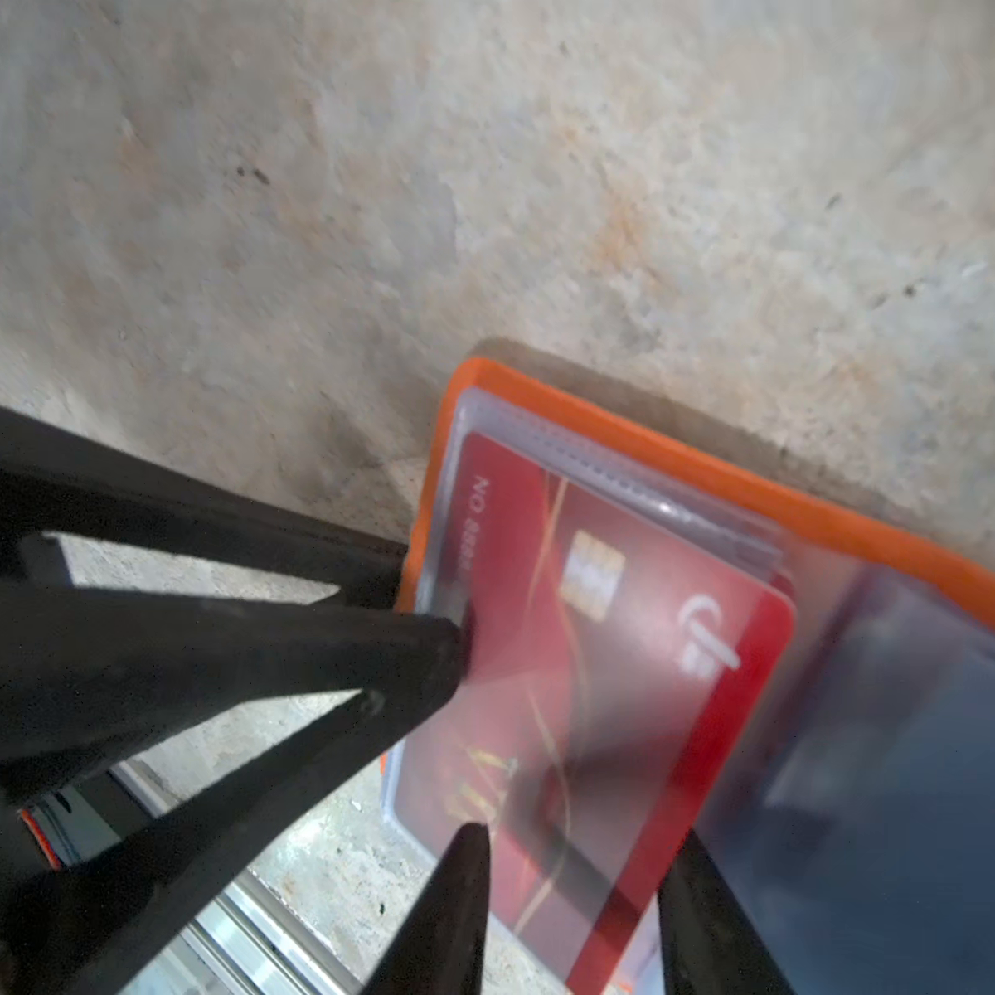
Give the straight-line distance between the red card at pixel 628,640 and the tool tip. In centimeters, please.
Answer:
4.1
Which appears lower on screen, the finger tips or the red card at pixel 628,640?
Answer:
the finger tips
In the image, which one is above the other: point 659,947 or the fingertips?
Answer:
the fingertips
